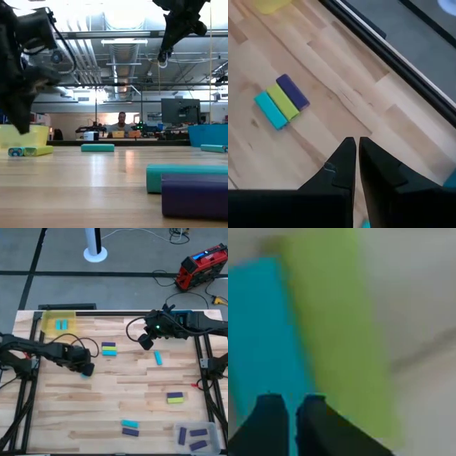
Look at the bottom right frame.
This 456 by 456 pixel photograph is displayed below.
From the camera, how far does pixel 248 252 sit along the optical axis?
14.0 cm

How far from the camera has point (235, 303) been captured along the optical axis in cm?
13.0

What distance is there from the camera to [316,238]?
0.143 metres

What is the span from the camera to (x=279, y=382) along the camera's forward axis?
0.454 ft

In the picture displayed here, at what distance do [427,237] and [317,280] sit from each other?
0.148 feet

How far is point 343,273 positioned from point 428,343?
4.4 centimetres

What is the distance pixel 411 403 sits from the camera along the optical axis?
17.4 cm

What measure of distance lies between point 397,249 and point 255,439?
0.331 feet

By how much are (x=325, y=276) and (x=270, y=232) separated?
0.072ft

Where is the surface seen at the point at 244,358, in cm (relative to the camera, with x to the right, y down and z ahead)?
(-2.9, 0.5, 13.3)

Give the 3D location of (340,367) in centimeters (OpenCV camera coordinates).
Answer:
(-0.1, 0.8, 15.1)

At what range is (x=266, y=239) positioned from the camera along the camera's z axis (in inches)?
5.57

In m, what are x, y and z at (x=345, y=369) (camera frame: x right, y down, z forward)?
(0.000, 0.009, 0.152)

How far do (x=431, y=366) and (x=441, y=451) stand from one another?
0.110ft

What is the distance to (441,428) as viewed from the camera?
0.593 feet

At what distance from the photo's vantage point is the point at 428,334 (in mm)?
171

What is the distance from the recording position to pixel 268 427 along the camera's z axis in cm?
8.4
